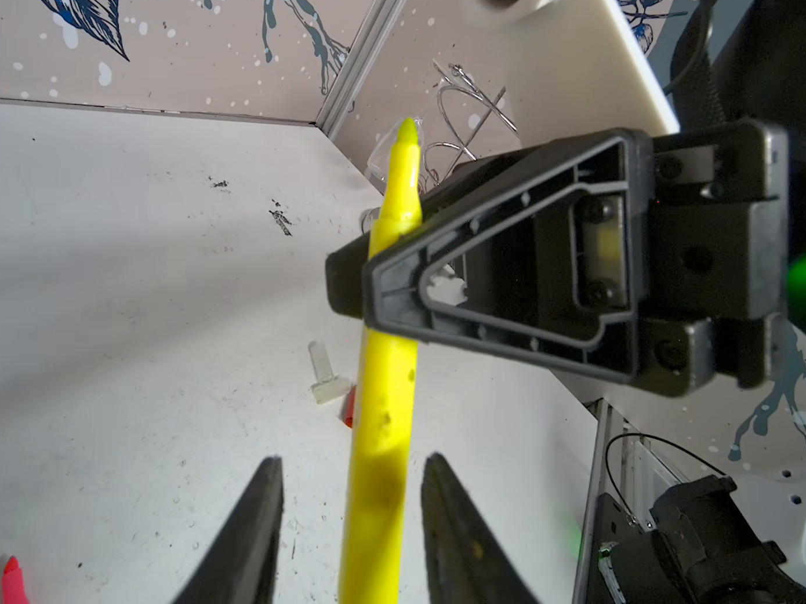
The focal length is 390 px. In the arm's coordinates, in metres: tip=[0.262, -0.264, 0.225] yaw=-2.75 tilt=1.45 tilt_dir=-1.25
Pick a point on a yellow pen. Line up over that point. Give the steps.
Yellow pen: pixel (385, 380)
Where the gripper would land: (351, 469)
Gap right in the picture ≈ -0.002 m
Gap up in the picture ≈ 0.012 m
Picture right, in the arm's axes = (cos(yaw), sin(yaw)) = (cos(-2.75), sin(-2.75)) = (-0.924, -0.382)
Picture up, in the arm's axes = (-sin(yaw), cos(yaw)) = (0.382, -0.924)
Move = gap right × picture right + gap up × picture up = -0.002 × (-0.924, -0.382) + 0.012 × (0.382, -0.924) = (0.006, -0.010) m
New position = tip + move = (0.262, -0.264) + (0.006, -0.010) = (0.268, -0.274) m
Distance to move = √(0.006² + (-0.010)²) = 0.012 m
Lined up before moving (within 0.02 m)? 0.012 < 0.02, so yes
